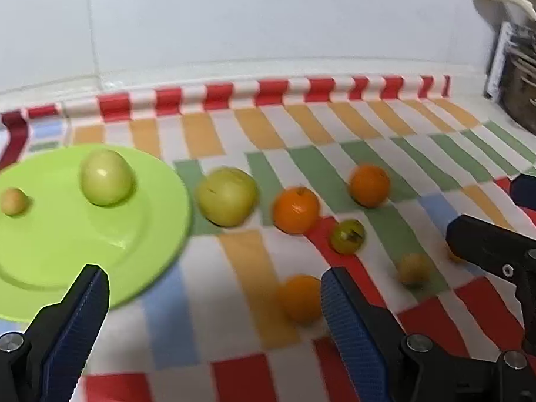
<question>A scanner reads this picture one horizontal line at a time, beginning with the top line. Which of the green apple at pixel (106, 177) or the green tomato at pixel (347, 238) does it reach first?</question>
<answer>the green apple</answer>
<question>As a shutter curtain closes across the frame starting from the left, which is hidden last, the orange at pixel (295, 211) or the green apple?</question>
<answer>the orange</answer>
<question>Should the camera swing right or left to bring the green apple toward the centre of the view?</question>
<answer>left</answer>
